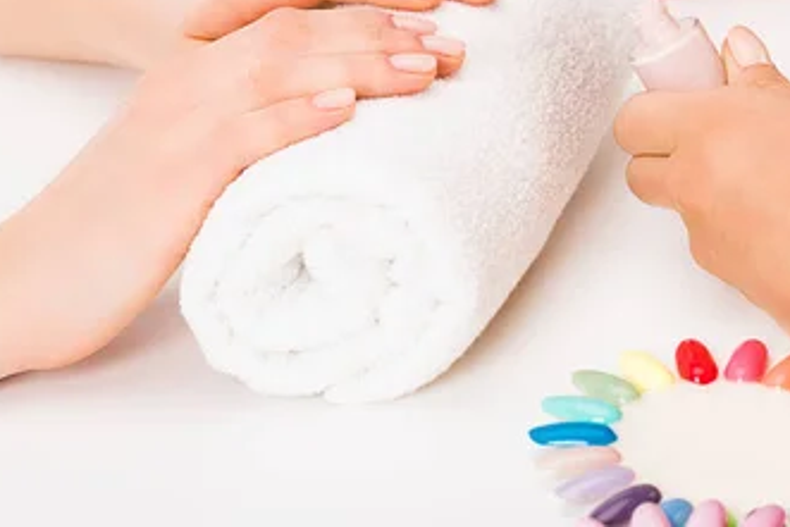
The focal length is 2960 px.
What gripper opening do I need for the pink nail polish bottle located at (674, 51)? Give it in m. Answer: 0.028 m.
